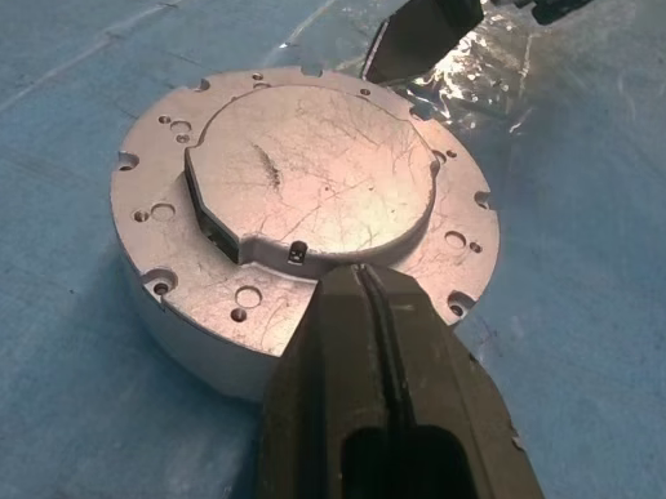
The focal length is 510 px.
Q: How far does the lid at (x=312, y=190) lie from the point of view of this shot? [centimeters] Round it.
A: about 11cm
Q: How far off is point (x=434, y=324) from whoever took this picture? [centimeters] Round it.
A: about 7cm
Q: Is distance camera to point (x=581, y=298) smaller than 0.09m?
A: nope
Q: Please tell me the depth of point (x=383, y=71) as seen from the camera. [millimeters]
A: about 203mm
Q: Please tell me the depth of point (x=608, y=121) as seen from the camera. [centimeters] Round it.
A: about 24cm
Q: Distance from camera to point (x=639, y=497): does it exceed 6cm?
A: yep
